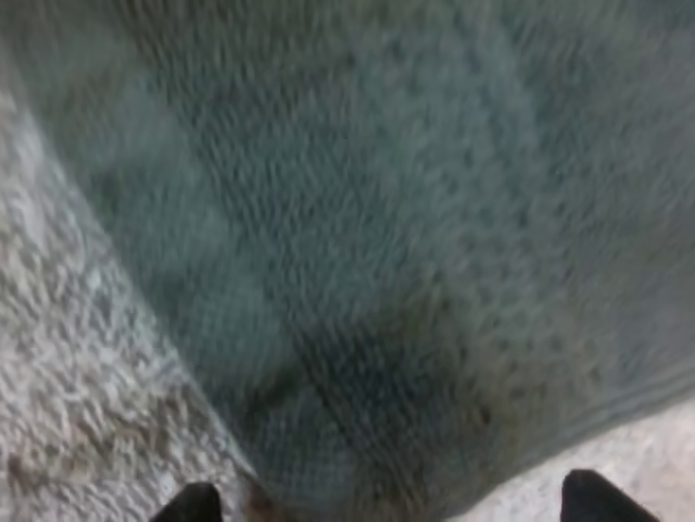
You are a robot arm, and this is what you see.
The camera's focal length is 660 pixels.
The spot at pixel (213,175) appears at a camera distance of twelve centimetres.
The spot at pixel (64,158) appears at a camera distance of eleven centimetres.
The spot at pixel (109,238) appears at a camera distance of eleven centimetres.
